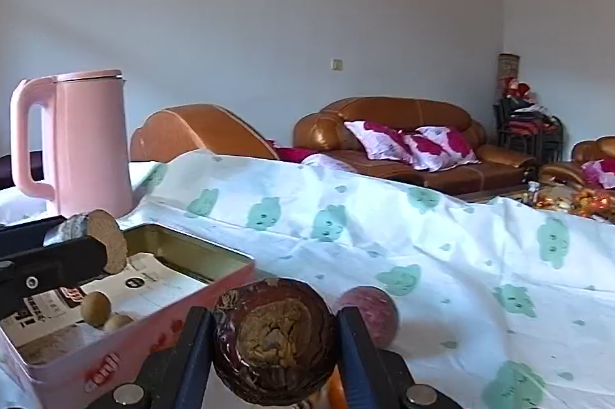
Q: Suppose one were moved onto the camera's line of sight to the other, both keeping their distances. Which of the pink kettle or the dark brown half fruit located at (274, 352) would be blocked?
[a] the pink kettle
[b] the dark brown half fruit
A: a
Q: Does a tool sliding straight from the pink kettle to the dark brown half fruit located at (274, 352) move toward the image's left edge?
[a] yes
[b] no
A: b
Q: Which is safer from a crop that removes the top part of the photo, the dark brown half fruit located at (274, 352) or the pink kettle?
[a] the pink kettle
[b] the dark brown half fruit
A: b
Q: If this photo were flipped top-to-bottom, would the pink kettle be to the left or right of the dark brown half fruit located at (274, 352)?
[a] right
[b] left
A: b
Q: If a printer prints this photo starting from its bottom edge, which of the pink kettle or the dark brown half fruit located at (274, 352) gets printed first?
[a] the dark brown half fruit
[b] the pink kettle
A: a
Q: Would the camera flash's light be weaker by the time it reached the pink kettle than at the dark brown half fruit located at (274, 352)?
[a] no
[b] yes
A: b
